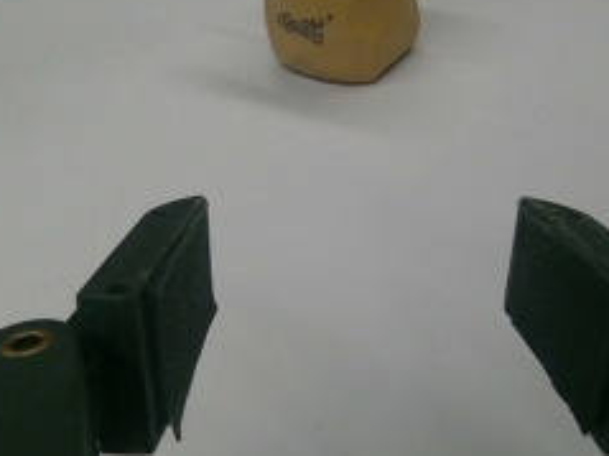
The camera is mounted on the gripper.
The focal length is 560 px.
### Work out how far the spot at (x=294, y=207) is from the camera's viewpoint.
238 mm.

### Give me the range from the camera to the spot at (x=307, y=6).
273 mm.

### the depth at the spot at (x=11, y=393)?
62 mm.

